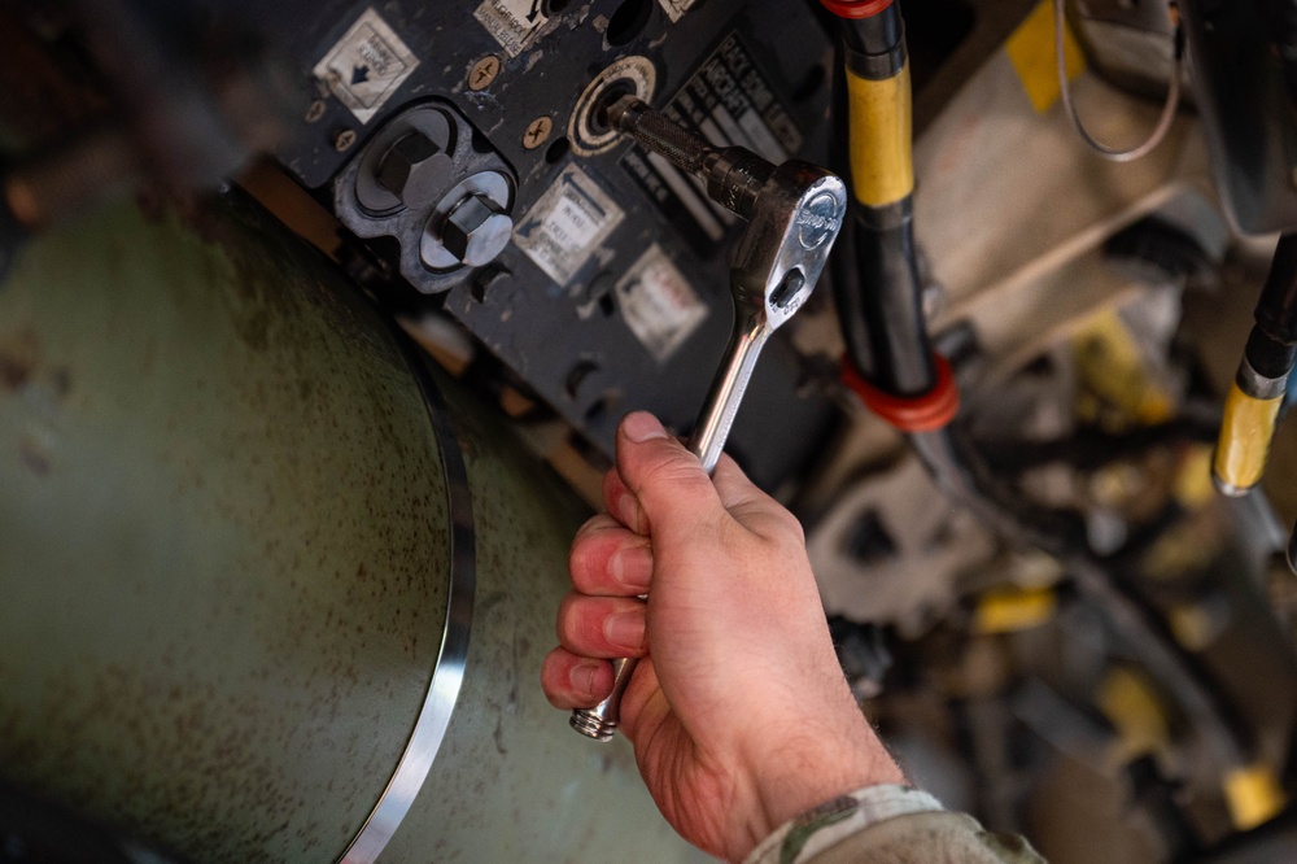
More than 5 cm wide: is that true of the ratchet head @ (787, 240)?
A) Yes
B) No
Answer: B
I'm wondering how far the chrome ratchet handle @ (708, 456) is from the ratchet head @ (787, 240).
A) 12.2 cm
B) 18.3 cm
C) 8.0 cm
Answer: C
Width across the bolt @ (415, 170), please.
A) 1.1 cm
B) 4.4 cm
C) 0.5 cm
D) 2.2 cm
Answer: D
Work out how long the red hose clamp @ (913, 406) is.
A) 7.0 cm
B) 4.8 cm
Answer: B
Given the bolt @ (415, 170) and the red hose clamp @ (913, 406), return the one closer to the camera.
A) the bolt
B) the red hose clamp
Answer: A
Say which is physically larger, the ratchet wrench @ (758, 283) or the chrome ratchet handle @ (708, 456).
A) the ratchet wrench
B) the chrome ratchet handle
Answer: A
Before I go further, how long is the ratchet head @ (787, 240)?
A) 10.5 cm
B) 5.0 cm
C) 1.2 cm
D) 2.4 cm
Answer: B
